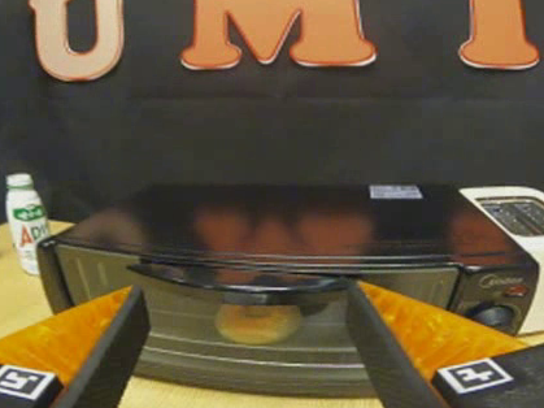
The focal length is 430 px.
the white pop-up toaster at 540,246 farther than the black toaster oven at 287,272 by (centimetres) = 8.1
farther one between the spot at pixel 491,134 and the white bottle at 27,222 = spot at pixel 491,134
the spot at pixel 322,140 distance from lens (centimetres) = 85.4
distance from the black toaster oven at 287,272 to the white bottle at 27,222 (centimetres) = 47.0
range to the spot at pixel 333,72 (centimetres) = 79.7
the spot at pixel 252,202 z-depth (centimetres) = 41.4
measured depth of the spot at pixel 95,91 (centimetres) = 90.2
